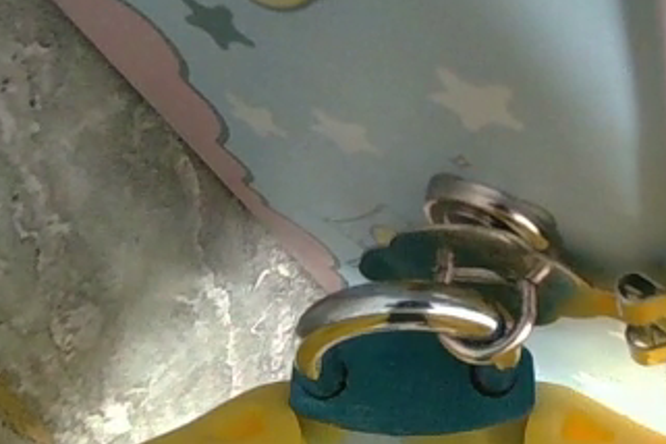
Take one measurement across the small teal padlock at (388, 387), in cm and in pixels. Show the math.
Physical size ≈ 2.5 cm
Edges: (291, 387), (534, 387)
Size in the image = 534 - 291 = 243 px
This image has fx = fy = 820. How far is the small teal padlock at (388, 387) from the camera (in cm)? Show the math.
Distance = focal length × physical size / size in the image = 820 × 2.5 / 243 = 8.4 cm
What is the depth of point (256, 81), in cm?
7.9
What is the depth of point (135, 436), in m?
0.104
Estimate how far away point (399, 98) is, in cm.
7.0
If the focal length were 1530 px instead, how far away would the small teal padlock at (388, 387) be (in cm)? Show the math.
Distance = focal length × physical size / size in the image = 1530 × 2.5 / 243 = 15.7 cm
